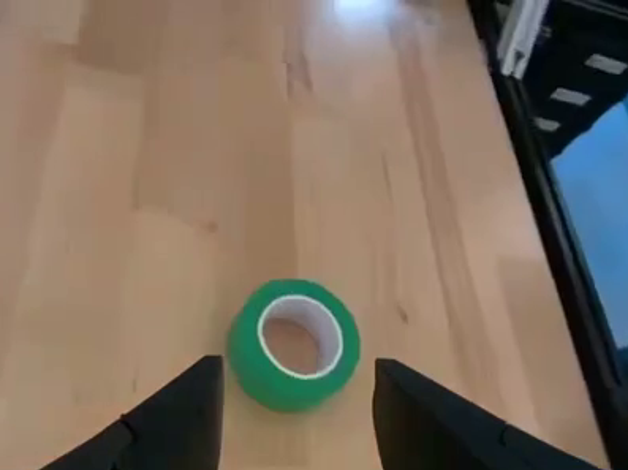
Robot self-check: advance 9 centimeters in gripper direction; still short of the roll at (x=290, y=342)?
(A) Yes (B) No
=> (A)
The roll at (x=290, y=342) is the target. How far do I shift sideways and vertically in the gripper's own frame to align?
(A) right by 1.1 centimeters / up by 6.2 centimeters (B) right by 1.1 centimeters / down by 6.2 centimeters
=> (B)
